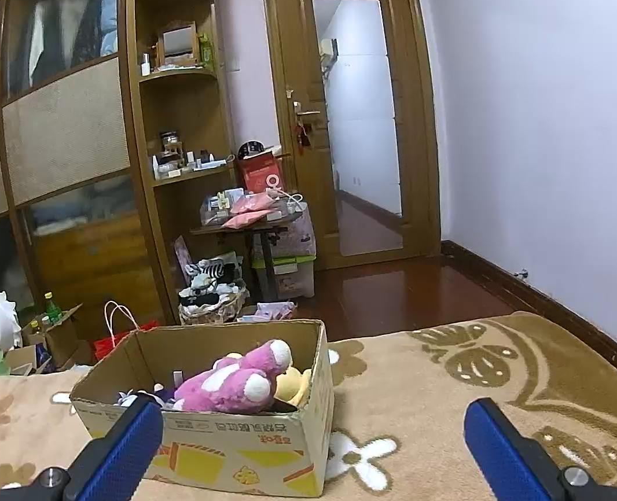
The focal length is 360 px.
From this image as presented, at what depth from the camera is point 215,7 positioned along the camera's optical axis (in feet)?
4.47

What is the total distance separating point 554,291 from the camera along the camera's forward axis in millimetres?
1225

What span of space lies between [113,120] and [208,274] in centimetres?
76.2

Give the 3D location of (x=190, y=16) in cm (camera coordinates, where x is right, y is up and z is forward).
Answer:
(-53.4, 109.8, 132.7)

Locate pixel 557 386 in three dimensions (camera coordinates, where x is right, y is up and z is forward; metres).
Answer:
(0.309, -0.157, 0.339)

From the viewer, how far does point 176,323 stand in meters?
1.42

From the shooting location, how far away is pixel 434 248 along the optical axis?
2.19 metres

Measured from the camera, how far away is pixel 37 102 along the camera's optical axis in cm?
112.0

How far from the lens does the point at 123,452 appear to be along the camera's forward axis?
7.1 cm

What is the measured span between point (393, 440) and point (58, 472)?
32.6 centimetres

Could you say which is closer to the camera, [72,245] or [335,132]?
[72,245]

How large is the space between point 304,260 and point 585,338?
4.158 feet

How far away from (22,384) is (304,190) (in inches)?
66.55

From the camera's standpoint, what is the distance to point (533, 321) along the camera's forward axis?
20.19 inches

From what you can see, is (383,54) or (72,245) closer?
(72,245)

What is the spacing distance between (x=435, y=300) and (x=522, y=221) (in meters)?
0.57

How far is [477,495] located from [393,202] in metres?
1.98

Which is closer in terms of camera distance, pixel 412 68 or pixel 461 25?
pixel 461 25

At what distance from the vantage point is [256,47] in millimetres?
1745

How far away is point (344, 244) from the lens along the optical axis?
215.0 cm

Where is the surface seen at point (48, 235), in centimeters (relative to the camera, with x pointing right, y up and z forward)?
(-120.7, 11.2, 134.6)

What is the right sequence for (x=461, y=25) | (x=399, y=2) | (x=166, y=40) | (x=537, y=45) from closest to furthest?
(x=537, y=45), (x=166, y=40), (x=461, y=25), (x=399, y=2)

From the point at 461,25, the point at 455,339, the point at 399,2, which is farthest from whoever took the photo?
the point at 399,2
